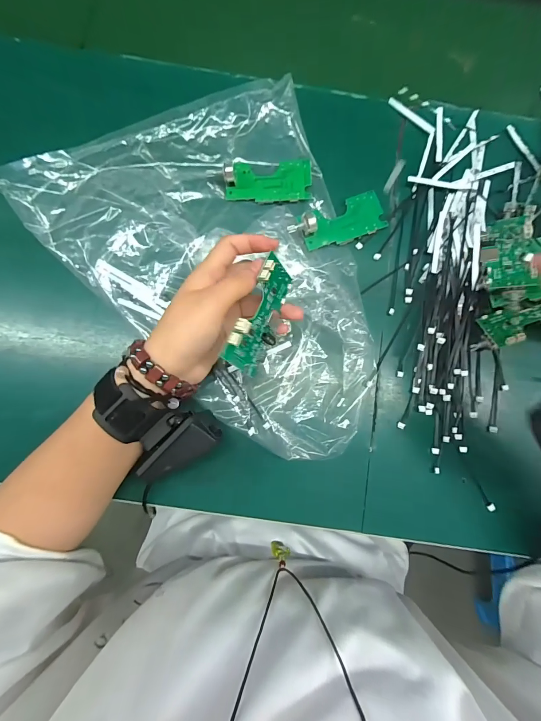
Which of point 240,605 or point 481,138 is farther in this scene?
point 481,138

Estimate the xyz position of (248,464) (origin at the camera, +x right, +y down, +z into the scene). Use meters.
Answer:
(-0.021, 0.097, 0.311)

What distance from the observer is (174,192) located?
32.3cm

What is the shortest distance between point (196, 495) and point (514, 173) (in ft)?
1.49

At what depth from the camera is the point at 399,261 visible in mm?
332

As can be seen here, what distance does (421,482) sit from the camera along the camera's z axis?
310 mm

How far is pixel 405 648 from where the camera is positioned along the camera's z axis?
21.2 centimetres

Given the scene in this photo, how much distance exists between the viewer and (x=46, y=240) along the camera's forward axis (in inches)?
12.14

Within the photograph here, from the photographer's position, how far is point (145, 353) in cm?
22.7

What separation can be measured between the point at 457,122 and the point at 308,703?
49.3 centimetres

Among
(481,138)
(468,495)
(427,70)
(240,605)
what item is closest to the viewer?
(240,605)

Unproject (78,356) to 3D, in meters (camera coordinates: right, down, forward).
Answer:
(-0.183, -0.004, 0.314)

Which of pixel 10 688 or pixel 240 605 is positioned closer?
pixel 10 688

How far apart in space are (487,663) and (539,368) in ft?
0.87

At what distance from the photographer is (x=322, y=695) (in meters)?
0.18

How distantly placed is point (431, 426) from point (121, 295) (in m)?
0.32

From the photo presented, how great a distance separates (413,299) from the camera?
0.32 m

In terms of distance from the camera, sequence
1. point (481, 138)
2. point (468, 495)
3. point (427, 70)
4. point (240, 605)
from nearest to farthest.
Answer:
point (240, 605) → point (468, 495) → point (481, 138) → point (427, 70)

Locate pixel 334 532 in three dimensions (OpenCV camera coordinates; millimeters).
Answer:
(80, 217, 416)

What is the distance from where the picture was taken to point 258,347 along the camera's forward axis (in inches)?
9.79

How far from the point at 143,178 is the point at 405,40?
0.35 metres

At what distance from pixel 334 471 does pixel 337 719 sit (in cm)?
16.5

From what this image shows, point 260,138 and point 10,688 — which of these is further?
point 260,138
